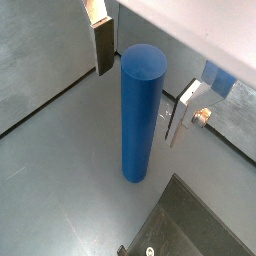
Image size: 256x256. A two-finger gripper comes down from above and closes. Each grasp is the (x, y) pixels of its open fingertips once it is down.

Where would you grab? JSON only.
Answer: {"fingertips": [[111, 91], [171, 99]]}

